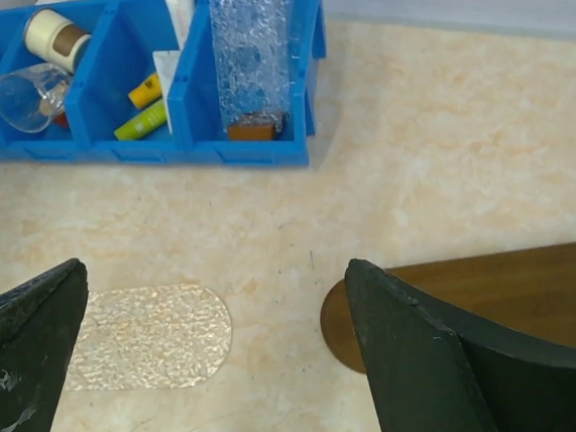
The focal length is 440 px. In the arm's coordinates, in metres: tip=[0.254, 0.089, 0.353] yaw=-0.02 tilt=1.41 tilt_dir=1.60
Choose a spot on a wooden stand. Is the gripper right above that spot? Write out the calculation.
Wooden stand: pixel (570, 293)
Where the gripper would land: (313, 393)
Offset right in the image ≈ 0.241 m
Offset up in the image ≈ 0.071 m
Image right, in the arm's axes = (cos(yaw), sin(yaw)) = (cos(-0.02), sin(-0.02)) = (1.000, -0.020)
Image up, in the arm's axes = (-sin(yaw), cos(yaw)) = (0.020, 1.000)
Move = offset right · image right + offset up · image up = 0.241 · (1.000, -0.020) + 0.071 · (0.020, 1.000) = (0.242, 0.066) m
Goal = tip + move = (0.254, 0.089) + (0.242, 0.066) = (0.496, 0.155) m
Length of the move = √(0.242² + 0.066²) = 0.251 m
Lined up (within 0.02 m)? 0.251 ≥ 0.02, so no
